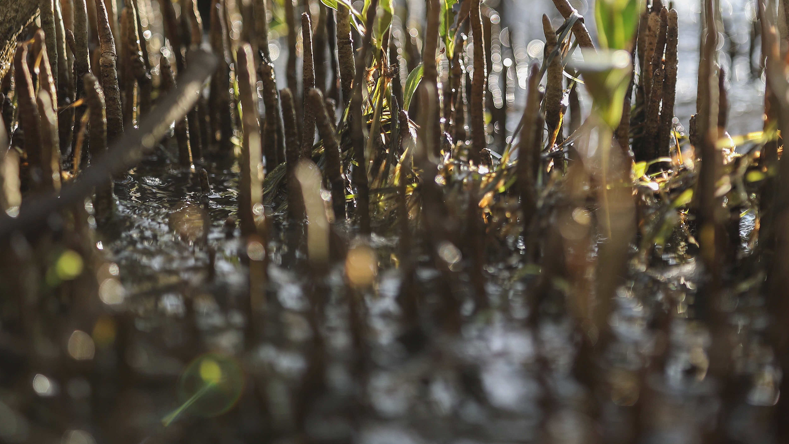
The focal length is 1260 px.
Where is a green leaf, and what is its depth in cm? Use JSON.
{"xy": [604, 81], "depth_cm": 66.2}
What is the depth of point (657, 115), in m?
0.89
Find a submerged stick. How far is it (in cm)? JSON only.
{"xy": [102, 165], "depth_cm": 66.2}
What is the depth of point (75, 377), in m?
0.62
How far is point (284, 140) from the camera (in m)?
0.90
